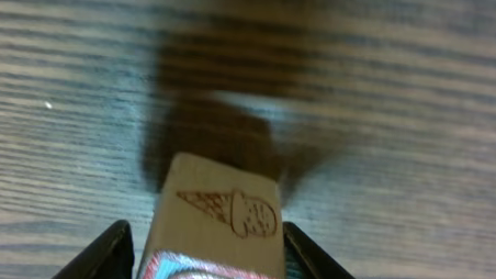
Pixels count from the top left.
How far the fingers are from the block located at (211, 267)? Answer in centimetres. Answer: 2
